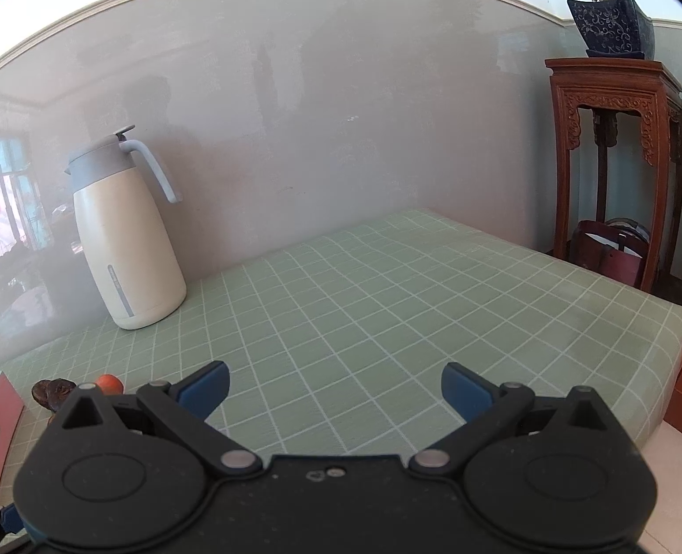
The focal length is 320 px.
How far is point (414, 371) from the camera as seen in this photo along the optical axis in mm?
249

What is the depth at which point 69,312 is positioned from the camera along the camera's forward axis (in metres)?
0.442

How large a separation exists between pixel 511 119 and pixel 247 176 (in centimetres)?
66.8

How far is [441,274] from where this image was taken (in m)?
0.380

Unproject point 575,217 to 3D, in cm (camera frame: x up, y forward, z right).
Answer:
(21.2, 91.3, 80.8)

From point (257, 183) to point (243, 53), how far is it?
23.3 cm

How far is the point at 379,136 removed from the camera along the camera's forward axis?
1.899 feet

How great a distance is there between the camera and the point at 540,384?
0.200 meters

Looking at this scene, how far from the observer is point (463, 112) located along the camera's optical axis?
0.634 metres

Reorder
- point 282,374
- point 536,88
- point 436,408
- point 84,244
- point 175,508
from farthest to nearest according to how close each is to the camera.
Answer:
1. point 536,88
2. point 84,244
3. point 282,374
4. point 436,408
5. point 175,508

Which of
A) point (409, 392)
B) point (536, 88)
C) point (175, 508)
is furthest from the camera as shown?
point (536, 88)

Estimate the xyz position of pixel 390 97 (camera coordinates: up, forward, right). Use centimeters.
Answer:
(34.7, 56.1, 9.5)

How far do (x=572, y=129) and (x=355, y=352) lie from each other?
727 millimetres

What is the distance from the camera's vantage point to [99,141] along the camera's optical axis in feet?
1.008

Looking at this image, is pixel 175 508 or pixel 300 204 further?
pixel 300 204

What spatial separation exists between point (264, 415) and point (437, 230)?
1.307 feet

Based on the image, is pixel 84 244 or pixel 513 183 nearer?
pixel 84 244

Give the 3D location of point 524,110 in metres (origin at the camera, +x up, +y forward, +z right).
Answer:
(0.453, 0.706, 0.496)

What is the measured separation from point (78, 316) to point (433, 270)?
596mm

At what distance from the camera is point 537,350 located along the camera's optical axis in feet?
0.755

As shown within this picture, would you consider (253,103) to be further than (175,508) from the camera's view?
Yes

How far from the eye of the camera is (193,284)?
0.496 meters

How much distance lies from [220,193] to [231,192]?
0.063 ft
